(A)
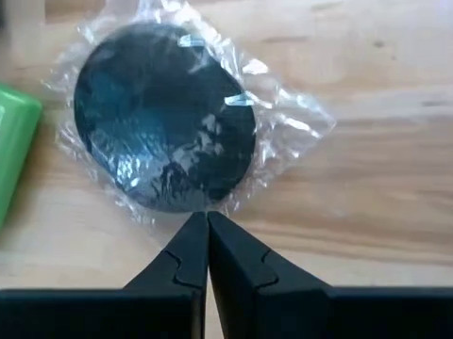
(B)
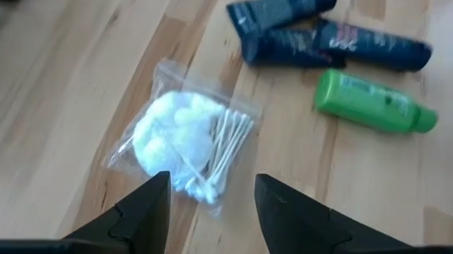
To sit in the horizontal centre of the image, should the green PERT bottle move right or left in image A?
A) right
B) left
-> A)
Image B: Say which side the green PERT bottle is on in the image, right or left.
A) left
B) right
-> B)
